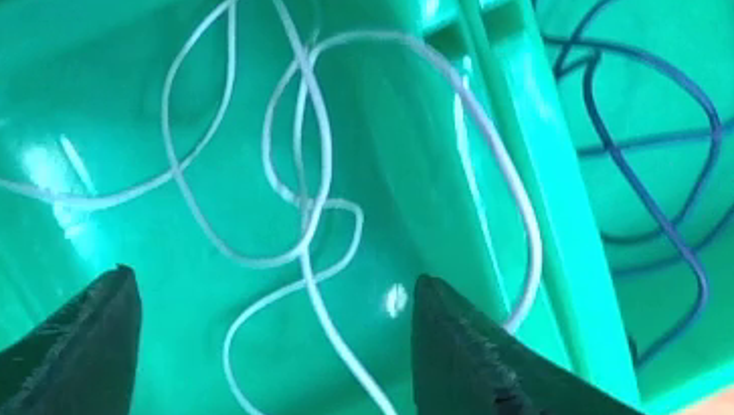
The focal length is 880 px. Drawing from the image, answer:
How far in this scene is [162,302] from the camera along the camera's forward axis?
0.233 meters

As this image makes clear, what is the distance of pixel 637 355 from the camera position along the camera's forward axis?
240 mm

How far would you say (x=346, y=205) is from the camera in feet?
0.768

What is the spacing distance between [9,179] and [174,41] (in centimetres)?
5.3

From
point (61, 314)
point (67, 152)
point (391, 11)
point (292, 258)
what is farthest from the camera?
point (292, 258)

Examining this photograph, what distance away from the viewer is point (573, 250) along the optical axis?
16.3cm

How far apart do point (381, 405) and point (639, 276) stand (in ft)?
0.273

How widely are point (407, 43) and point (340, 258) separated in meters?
0.109

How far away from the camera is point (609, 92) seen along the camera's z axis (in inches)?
9.49

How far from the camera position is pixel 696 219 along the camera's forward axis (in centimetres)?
26.4

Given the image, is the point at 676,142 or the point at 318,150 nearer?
the point at 318,150

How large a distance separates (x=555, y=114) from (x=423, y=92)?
2.3 centimetres

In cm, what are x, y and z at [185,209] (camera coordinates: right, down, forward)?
(-4.8, 0.1, 22.5)

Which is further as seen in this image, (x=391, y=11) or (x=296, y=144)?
(x=296, y=144)

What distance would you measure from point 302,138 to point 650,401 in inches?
4.40

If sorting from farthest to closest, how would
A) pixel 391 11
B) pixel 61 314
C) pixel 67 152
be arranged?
pixel 67 152
pixel 391 11
pixel 61 314

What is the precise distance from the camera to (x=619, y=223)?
0.258 m

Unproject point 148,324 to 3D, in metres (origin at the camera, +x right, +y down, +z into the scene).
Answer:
(-0.060, 0.032, 0.235)

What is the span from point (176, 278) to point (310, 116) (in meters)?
0.057

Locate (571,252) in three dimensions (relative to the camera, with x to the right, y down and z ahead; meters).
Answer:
(0.036, 0.008, 0.163)

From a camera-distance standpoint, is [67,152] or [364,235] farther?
[364,235]

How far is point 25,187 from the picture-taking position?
0.209m

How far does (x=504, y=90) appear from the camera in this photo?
0.482ft
